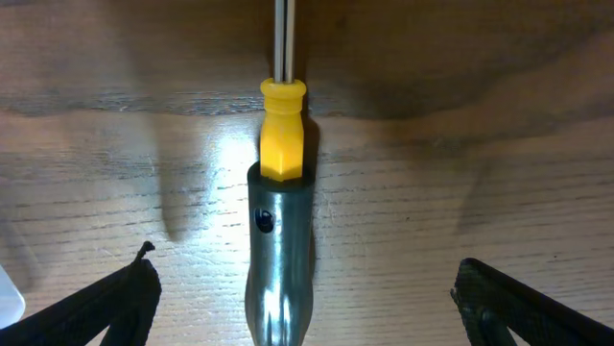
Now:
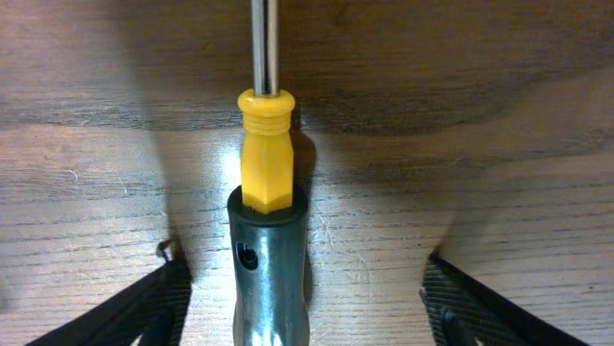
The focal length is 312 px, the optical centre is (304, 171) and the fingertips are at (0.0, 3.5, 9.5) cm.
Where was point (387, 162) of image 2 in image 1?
[380, 143]
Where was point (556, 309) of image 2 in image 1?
[527, 278]
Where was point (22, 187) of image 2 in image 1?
[62, 168]
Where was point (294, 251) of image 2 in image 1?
[303, 216]
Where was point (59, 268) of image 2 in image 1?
[85, 245]
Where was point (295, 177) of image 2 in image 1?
[304, 153]
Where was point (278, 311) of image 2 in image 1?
[288, 273]
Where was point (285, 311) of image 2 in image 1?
[294, 274]
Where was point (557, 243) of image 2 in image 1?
[523, 215]
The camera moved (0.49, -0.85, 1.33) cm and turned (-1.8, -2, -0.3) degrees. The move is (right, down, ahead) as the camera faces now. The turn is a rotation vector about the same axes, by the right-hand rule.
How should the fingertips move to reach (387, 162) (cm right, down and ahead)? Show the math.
In image 1: (380, 143)
Lens distortion: small
With the camera's turn undone = (380, 143) rotated by (1.8, 2, 0.3) degrees = (392, 133)
Shift in y = 133 - 162 = -29 px
Pixels from centre = 133 - 171 = -38 px
Depth = (focal length × move down - pixels from centre × move ahead) / shift = (312 × (-0.85) - (-38) × 1.33) / (-29) = (-265.2 - (-50.54)) / (-29) = -214.66 / (-29) = 7.4 cm
Right of the camera = (x - centre x) × depth / focal length = (387 - 304) × 7.4 / 312 = 2.0 cm
Down from the camera = (y - centre y) × depth / focal length = (162 - 171) × 7.4 / 312 = -0.2 cm
Offset = (right, down, depth) - fingertips = (2.0, -0.2, 7.4) - (0.0, 3.5, 9.5) = (2.0, -3.7, -2.1) cm
If I closed now, would that point be between the fingertips? no
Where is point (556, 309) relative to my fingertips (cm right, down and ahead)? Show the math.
In image 1: (527, 278)
Lens distortion: small
With the camera's turn undone = (527, 278) rotated by (1.8, 2, 0.3) degrees = (541, 271)
Shift in y = 271 - 309 = -38 px
Pixels from centre = 271 - 171 = 100 px
Depth = (focal length × move down - pixels from centre × move ahead) / shift = (312 × (-0.85) - 100 × 1.33) / (-38) = (-265.2 - 133) / (-38) = -398.2 / (-38) = 10.5 cm
Right of the camera = (x - centre x) × depth / focal length = (556 - 304) × 10.5 / 312 = 8.5 cm
Down from the camera = (y - centre y) × depth / focal length = (309 - 171) × 10.5 / 312 = 4.6 cm
Offset = (right, down, depth) - fingertips = (8.5, 4.6, 10.5) - (0.0, 3.5, 9.5) = (8.5, 1.1, 1.0) cm
If I closed now, would that point be between the fingertips? no
